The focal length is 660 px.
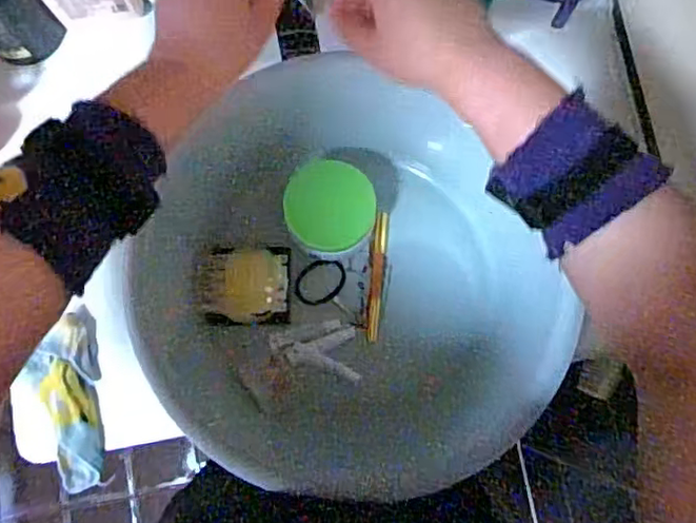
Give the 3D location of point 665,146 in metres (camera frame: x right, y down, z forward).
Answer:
(0.330, -0.120, 0.684)

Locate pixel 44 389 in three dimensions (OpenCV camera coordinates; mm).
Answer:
(-303, 128, 658)

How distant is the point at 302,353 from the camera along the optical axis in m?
0.671

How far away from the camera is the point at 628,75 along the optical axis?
2.377 feet

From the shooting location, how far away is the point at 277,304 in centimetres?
68.1

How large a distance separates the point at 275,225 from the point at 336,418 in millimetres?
210

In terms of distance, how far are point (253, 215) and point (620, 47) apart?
1.449 ft

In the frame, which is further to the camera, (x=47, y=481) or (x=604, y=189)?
(x=47, y=481)

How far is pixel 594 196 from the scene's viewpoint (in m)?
0.370

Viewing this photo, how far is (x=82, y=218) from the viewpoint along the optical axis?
0.388 meters

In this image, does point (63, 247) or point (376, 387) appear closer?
point (63, 247)

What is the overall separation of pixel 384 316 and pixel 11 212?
41.8 cm

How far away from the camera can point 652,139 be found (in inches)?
27.87

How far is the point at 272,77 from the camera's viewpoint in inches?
26.89

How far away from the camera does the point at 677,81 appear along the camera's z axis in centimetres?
64.8

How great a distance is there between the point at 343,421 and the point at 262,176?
0.872 ft

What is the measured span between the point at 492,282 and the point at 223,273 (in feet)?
0.913

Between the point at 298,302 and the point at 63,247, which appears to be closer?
the point at 63,247

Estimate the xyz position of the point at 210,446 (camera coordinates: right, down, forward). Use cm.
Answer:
(-11.8, 15.8, 56.3)

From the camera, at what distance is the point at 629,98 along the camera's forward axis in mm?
726
